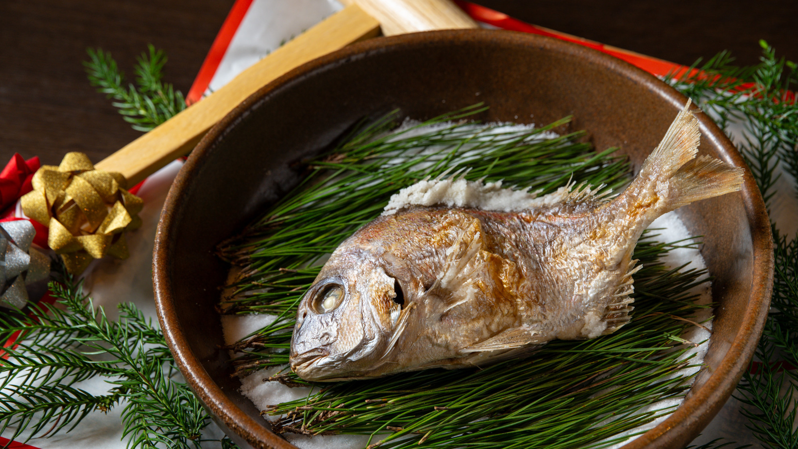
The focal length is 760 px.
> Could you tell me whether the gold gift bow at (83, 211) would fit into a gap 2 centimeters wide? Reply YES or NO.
NO
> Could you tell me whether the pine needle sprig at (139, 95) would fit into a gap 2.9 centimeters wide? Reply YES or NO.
NO
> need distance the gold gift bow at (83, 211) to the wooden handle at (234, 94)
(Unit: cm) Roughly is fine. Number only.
10
